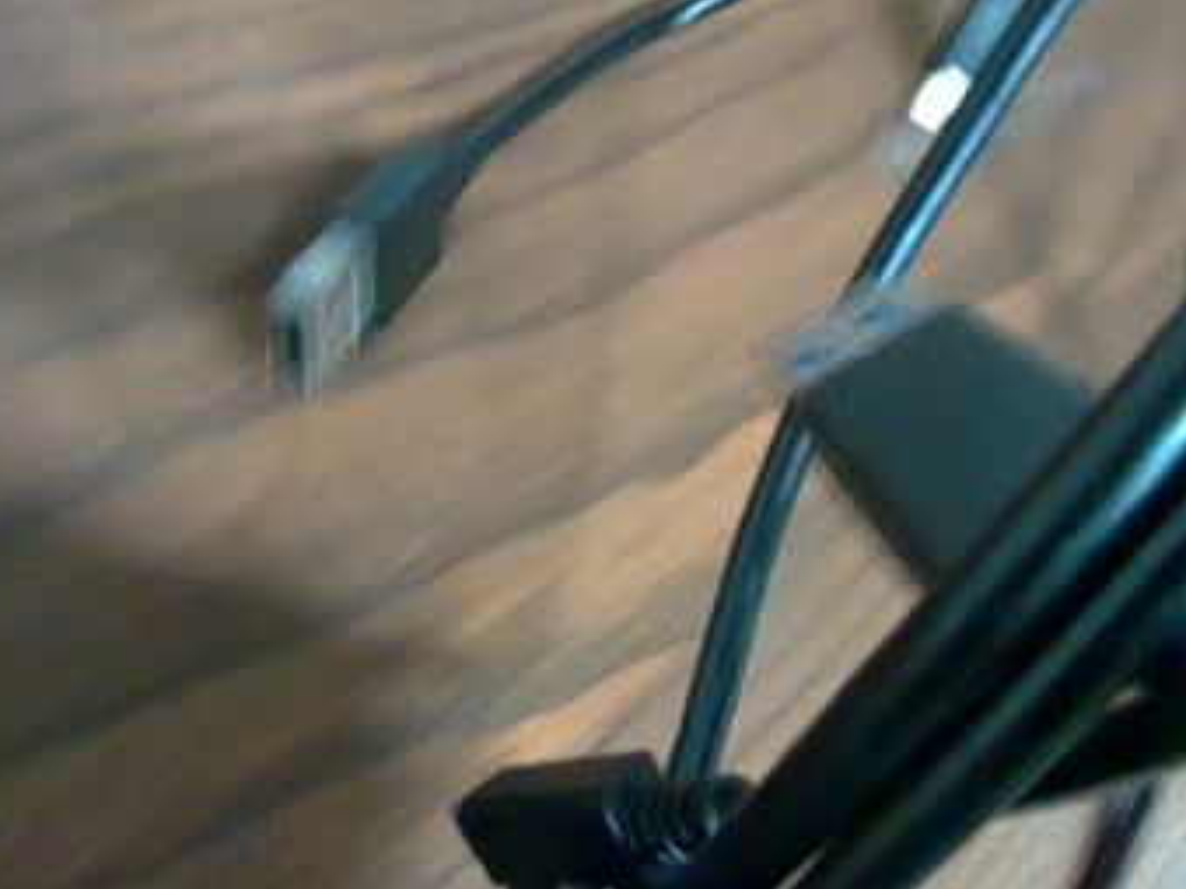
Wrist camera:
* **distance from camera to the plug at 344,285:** 14 cm
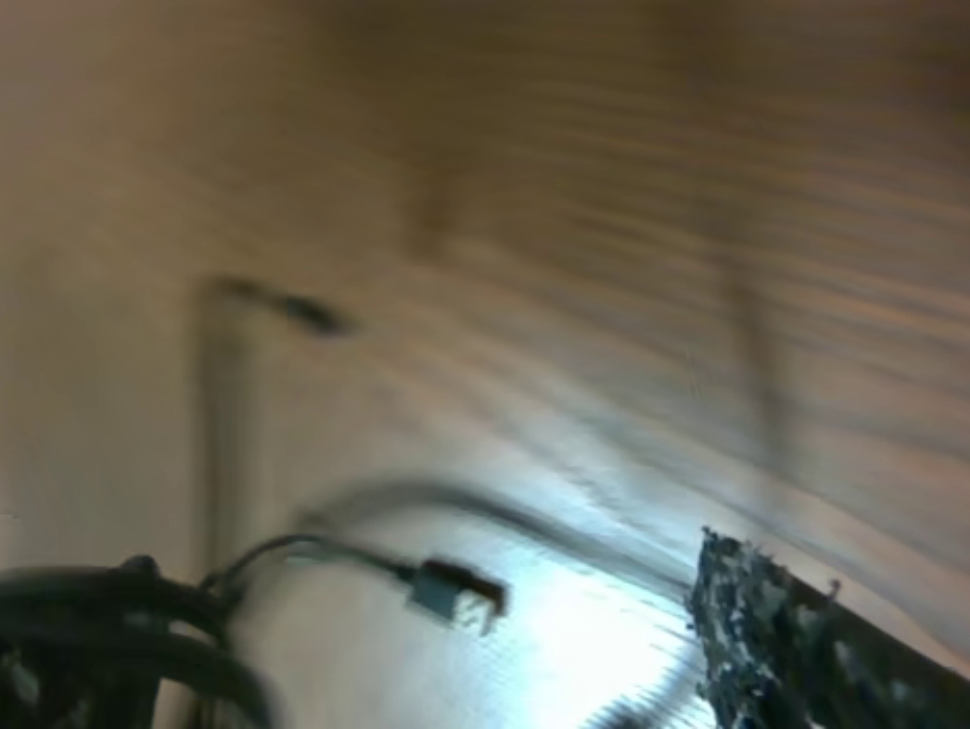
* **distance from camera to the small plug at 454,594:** 25 cm
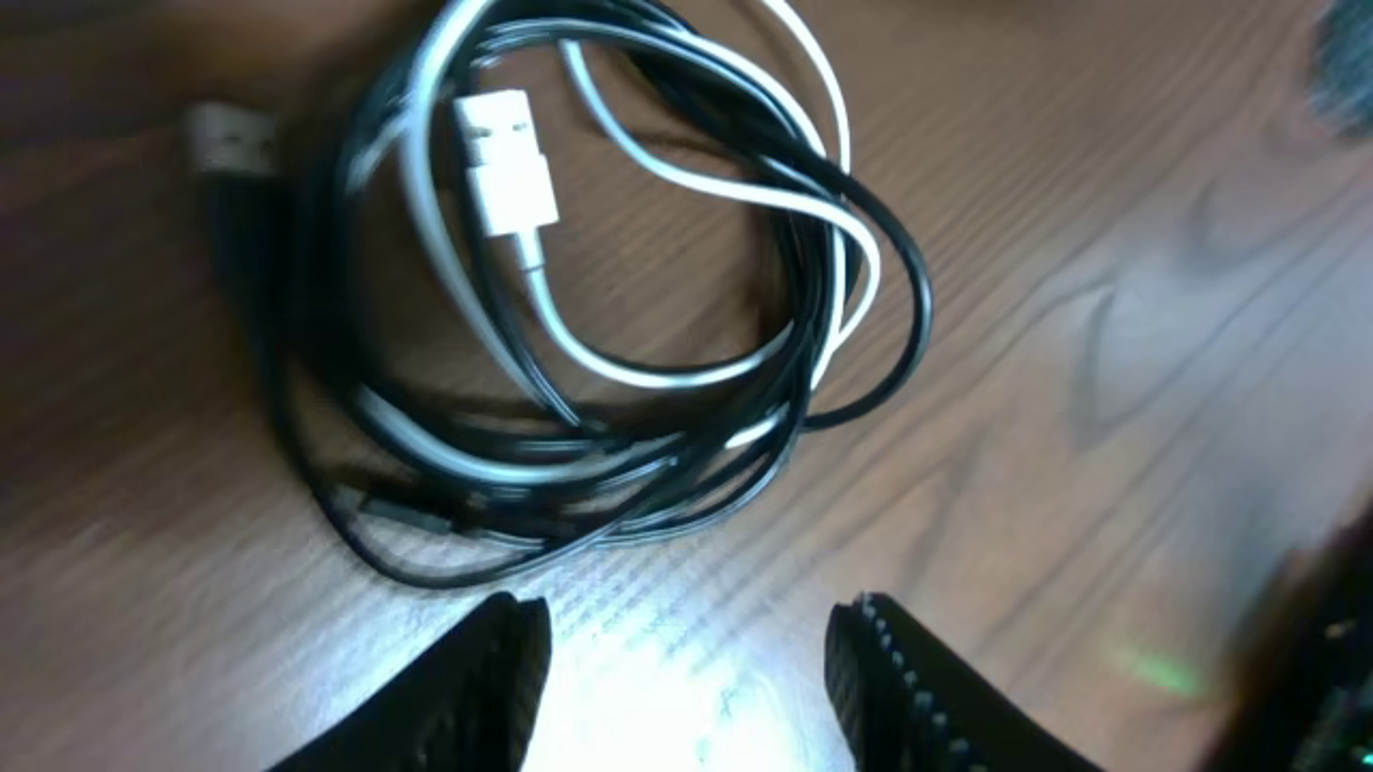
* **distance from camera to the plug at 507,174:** 15 cm
